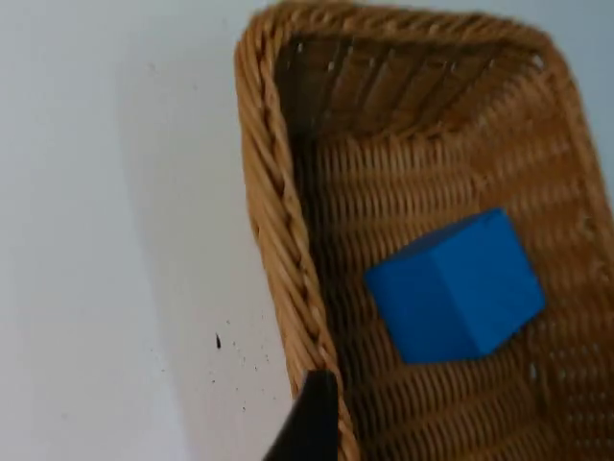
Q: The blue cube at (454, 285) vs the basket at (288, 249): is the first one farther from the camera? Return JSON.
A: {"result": true}
